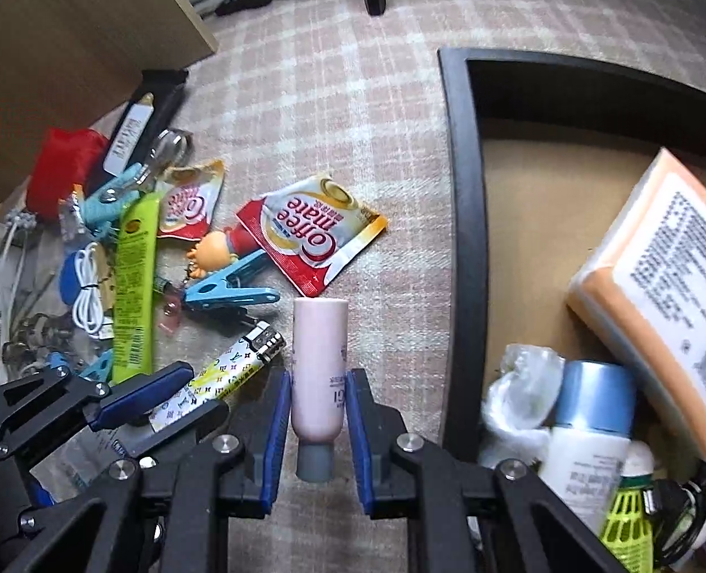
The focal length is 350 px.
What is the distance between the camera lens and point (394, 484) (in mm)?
70

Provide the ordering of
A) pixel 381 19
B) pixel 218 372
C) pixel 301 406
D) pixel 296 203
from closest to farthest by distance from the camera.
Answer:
pixel 301 406 < pixel 218 372 < pixel 296 203 < pixel 381 19

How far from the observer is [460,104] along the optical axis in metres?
0.126

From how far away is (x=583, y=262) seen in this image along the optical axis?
0.143 meters

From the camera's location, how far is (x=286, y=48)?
0.710ft

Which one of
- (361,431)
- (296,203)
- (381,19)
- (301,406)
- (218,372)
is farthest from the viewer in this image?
(381,19)

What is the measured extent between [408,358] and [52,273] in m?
0.351

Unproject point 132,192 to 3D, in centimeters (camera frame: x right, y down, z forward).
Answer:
(-15.9, -7.1, 21.0)

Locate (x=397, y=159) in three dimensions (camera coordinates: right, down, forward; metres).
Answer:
(0.025, -0.069, 0.179)

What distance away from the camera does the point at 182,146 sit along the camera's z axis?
20.9cm

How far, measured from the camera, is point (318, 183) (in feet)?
0.559

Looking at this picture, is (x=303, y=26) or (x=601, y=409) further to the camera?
(x=303, y=26)

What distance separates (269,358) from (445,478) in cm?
11.3

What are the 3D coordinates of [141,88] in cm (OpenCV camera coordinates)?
(-18.9, -18.5, 23.6)

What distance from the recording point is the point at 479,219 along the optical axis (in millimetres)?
119

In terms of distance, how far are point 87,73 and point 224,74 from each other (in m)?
0.163

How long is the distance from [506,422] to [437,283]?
7.5 centimetres

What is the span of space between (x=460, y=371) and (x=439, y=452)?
4.1 cm

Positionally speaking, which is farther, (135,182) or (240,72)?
(240,72)

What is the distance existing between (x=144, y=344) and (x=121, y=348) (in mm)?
23

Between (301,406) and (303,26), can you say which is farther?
(303,26)

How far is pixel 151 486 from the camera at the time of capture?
0.059m

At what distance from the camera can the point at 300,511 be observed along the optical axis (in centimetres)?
16.1
